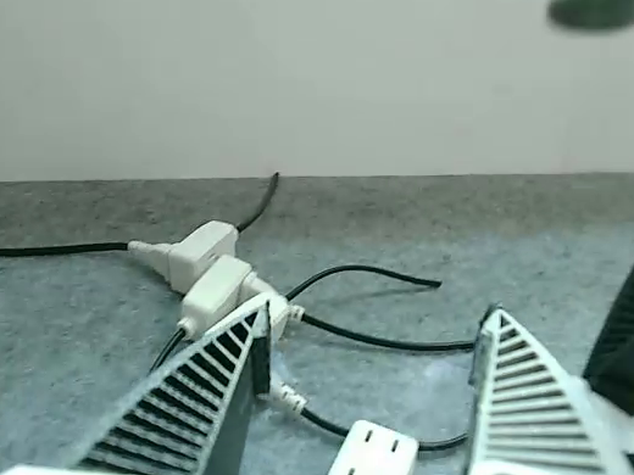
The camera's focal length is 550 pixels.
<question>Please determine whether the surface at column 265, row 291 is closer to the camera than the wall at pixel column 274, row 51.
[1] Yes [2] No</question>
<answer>[1]</answer>
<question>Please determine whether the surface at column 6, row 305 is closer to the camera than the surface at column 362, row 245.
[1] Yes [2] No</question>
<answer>[1]</answer>
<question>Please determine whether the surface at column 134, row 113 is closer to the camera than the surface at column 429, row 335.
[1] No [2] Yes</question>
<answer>[1]</answer>
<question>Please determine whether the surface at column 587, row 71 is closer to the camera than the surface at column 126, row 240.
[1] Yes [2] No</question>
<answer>[2]</answer>
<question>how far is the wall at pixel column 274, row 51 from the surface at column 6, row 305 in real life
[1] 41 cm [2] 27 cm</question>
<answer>[2]</answer>
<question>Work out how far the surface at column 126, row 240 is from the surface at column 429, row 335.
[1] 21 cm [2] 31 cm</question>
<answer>[1]</answer>
